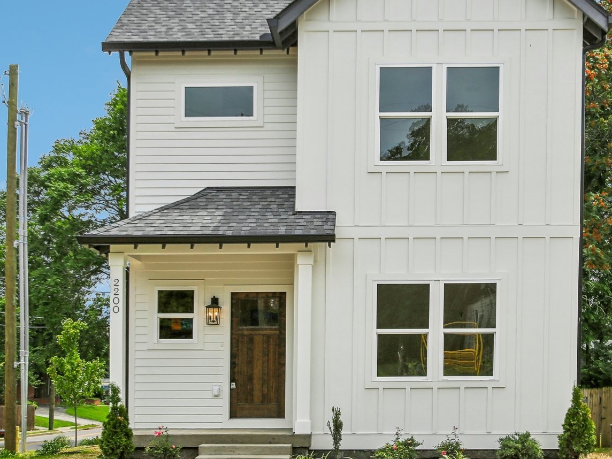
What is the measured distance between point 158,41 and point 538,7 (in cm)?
588

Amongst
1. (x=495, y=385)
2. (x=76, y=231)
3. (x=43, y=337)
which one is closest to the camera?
(x=495, y=385)

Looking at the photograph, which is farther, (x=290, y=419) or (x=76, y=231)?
(x=76, y=231)

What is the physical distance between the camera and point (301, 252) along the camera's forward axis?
13.4 meters

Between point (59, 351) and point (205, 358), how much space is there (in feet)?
87.1

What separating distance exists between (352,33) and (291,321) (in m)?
4.46

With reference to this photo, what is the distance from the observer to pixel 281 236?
13011 millimetres

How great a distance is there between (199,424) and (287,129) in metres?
4.77

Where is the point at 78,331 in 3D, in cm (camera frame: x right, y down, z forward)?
(-504, 226, 2109)

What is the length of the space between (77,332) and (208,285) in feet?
23.3

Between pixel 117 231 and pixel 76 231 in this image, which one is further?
pixel 76 231

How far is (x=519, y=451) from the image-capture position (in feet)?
42.9

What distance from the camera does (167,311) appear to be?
14694 millimetres

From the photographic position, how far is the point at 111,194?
3584 centimetres

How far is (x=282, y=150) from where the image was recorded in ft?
49.2

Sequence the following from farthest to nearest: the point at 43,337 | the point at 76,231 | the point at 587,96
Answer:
the point at 43,337
the point at 76,231
the point at 587,96

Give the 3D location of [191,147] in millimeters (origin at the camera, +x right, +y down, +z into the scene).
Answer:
(-1842, -1323, 15147)

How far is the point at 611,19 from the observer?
13697 mm

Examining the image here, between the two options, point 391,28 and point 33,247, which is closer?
point 391,28

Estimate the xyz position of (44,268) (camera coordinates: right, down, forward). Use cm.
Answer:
(-984, 145, 3590)

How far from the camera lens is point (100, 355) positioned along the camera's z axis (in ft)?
126

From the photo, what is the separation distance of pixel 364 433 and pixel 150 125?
19.3ft

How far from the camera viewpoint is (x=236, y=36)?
14.9m
